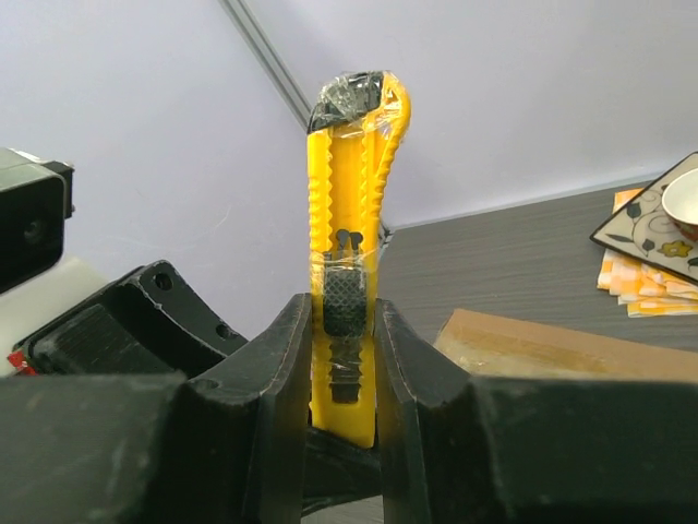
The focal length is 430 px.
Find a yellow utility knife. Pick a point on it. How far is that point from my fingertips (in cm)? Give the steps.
Where the fingertips would meet: pixel (342, 313), depth ≈ 14.9 cm
Yellow utility knife: pixel (360, 119), depth ≈ 13.6 cm
Forward = object depth − fingertip depth = 13.6 − 14.9 = -1.3 cm
Right of the fingertips ≈ 0.6 cm
Down from the fingertips ≈ -6.3 cm
Straight-line distance = √(forward² + right² + down²) = √((-1.3)² + 0.6² + (-6.3)²) = 6.5 cm
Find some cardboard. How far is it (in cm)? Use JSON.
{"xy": [488, 344], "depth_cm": 38.4}
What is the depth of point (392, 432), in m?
0.086
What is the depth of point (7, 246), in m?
0.142
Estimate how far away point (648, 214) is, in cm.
59.8
